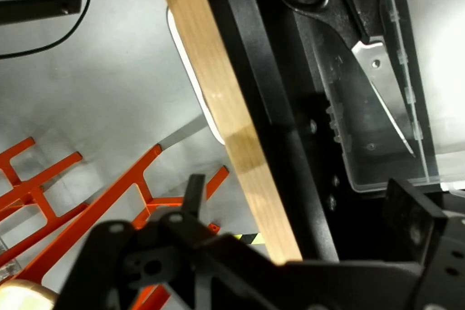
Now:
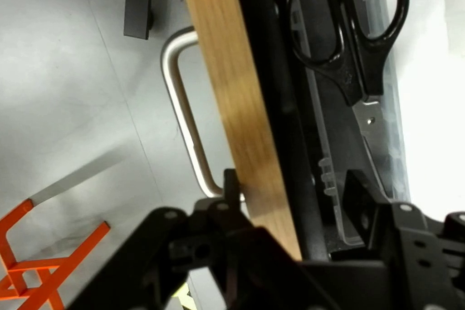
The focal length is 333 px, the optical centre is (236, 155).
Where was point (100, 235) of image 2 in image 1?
[220, 179]
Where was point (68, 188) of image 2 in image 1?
[190, 134]
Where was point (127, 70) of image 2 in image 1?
hidden
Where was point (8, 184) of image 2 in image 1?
[140, 130]
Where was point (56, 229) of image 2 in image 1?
[180, 172]
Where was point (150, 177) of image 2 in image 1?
hidden
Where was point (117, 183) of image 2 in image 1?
hidden
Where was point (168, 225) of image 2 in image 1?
on the gripper
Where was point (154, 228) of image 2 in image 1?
on the gripper
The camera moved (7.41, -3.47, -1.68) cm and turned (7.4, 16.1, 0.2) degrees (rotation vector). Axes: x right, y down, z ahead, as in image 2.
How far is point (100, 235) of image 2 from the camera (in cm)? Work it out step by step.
Match in image 1: (220, 179)
Lens distortion: small
Corrected for the turn = (220, 179) rotated by (-7.4, -16.1, -0.2) degrees = (121, 226)
Parallax in x = 121 - 100 = 21 px
Pixels from centre = 121 - 236 = -115 px
Depth = (focal length * move right - pixels from centre * move ahead) / parallax = (333 * 7.41 - (-115) * (-1.68)) / 21 = (2467.53 - 193.2) / 21 = 2274.33 / 21 = 108.3 cm
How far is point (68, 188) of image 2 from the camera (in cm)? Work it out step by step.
Match in image 1: (190, 134)
Lens distortion: small
Corrected for the turn = (190, 134) rotated by (-7.4, -16.1, -0.2) degrees = (88, 178)
Parallax in x = 88 - 68 = 20 px
Pixels from centre = 88 - 236 = -148 px
Depth = (focal length * move right - pixels from centre * move ahead) / parallax = (333 * 7.41 - (-148) * (-1.68)) / 20 = (2467.53 - 248.64) / 20 = 2218.89 / 20 = 110.9 cm
